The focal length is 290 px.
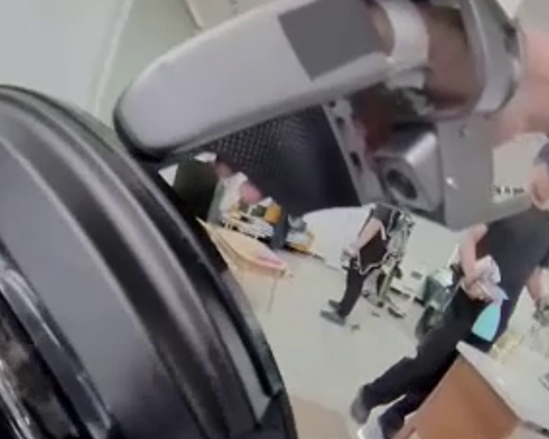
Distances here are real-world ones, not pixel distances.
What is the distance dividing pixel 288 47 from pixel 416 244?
5.509 m

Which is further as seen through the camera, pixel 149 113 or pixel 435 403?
pixel 435 403

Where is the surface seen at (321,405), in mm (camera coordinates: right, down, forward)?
(323, 1028, 1467)

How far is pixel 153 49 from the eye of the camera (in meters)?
2.391

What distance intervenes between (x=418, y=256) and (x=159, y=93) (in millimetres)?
5553

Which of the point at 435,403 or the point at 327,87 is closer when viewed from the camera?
the point at 327,87

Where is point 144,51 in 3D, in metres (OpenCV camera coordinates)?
(-0.969, -1.448, 2.236)

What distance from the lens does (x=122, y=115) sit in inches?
4.00

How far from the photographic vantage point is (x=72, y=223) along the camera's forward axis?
0.192 ft

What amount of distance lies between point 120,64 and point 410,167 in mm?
2448

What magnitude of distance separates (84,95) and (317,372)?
2.246 meters

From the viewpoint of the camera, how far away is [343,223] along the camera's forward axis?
549.2 cm

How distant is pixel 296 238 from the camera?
17.079 feet

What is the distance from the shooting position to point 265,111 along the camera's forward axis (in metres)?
0.108

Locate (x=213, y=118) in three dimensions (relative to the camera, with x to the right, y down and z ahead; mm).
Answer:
(-20, -36, 104)

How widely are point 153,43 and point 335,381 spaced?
3.020m

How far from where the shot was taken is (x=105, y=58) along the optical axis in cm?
153.4

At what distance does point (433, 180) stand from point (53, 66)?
1653 millimetres

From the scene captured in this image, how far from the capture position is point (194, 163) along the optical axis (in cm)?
250.8

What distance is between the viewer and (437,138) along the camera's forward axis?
0.142 m
